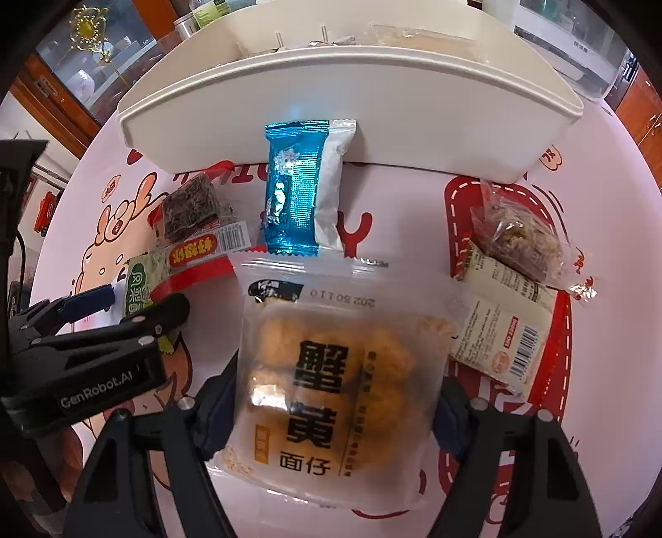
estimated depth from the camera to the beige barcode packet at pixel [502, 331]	10.3 centimeters
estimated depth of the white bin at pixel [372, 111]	10.5 centimeters
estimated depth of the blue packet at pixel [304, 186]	11.8 centimeters
